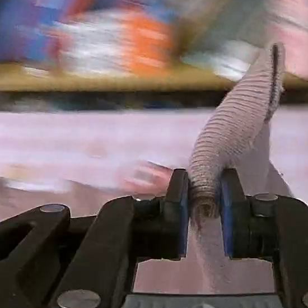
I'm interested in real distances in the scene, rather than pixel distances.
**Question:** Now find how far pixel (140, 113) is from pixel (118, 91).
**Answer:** 7.1 cm

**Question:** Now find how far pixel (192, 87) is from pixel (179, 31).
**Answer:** 9.0 cm

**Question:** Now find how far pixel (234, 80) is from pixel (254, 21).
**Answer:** 10.2 cm

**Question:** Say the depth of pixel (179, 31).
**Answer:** 58.9 cm

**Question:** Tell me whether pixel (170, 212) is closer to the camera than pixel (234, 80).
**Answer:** yes

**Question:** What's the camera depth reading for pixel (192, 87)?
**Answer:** 56.8 cm

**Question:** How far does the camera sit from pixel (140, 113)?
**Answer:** 57.2 cm

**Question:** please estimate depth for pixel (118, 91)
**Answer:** 62.0 cm

